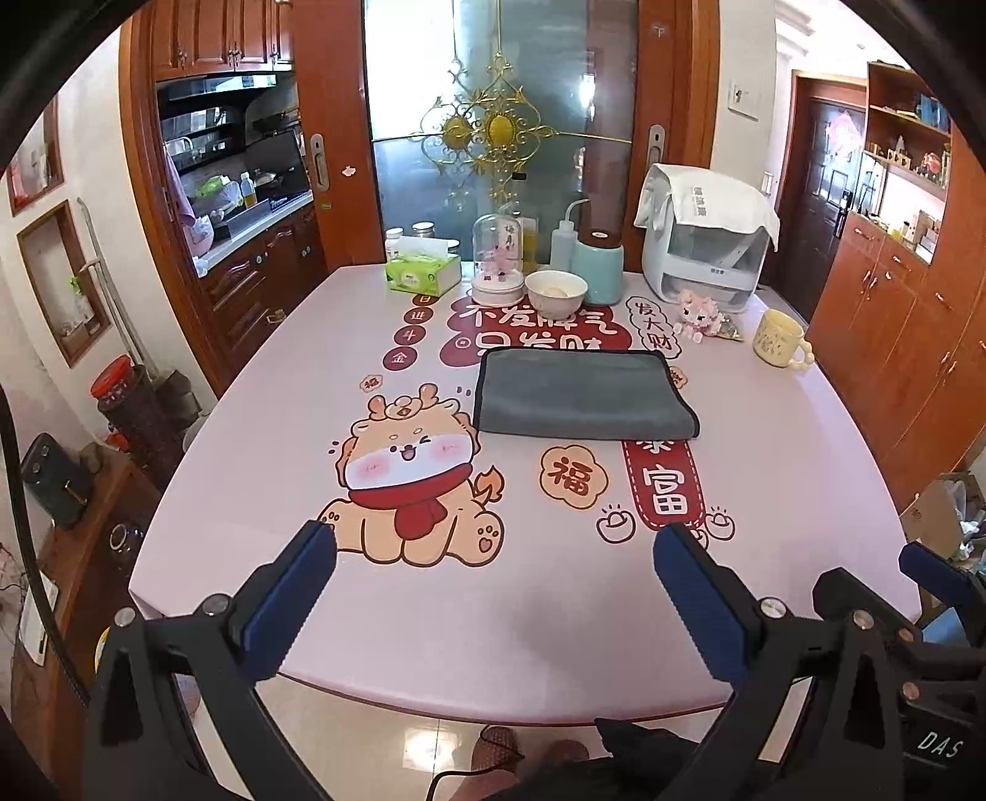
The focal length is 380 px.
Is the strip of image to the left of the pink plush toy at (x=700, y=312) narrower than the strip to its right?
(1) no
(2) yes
1

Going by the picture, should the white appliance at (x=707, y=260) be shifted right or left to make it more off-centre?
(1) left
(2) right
2

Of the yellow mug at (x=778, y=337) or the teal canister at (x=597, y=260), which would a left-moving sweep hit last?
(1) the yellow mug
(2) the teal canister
2

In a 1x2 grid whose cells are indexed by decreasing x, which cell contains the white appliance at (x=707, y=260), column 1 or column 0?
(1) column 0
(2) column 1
1

